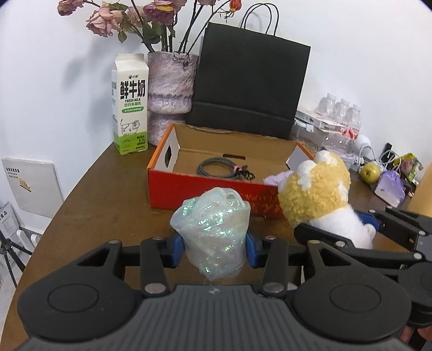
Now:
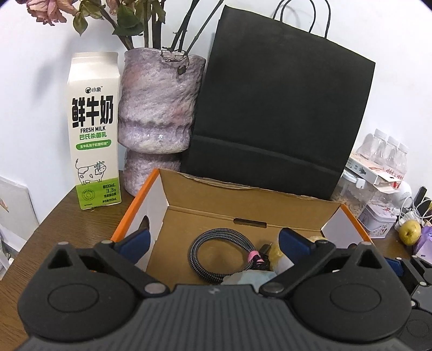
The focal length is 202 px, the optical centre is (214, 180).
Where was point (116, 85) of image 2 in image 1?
[147, 73]
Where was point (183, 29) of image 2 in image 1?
[185, 39]
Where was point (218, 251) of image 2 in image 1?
[214, 169]
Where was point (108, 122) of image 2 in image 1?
[142, 95]
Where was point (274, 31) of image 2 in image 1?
[240, 35]
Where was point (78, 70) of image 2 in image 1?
[122, 64]
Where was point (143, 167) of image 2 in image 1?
[162, 124]
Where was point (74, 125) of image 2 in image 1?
[121, 98]
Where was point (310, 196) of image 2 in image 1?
[272, 136]
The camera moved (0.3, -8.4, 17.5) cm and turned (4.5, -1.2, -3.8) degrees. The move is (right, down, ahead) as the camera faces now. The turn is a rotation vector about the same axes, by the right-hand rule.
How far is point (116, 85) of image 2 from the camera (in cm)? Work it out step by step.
Match in image 1: (147, 73)
Lens distortion: too large to triangulate
Estimated depth ≈ 21.2 cm
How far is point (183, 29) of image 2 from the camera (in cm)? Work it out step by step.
Match in image 1: (185, 39)
Lens distortion: too large to triangulate
Estimated depth ≈ 19.3 cm
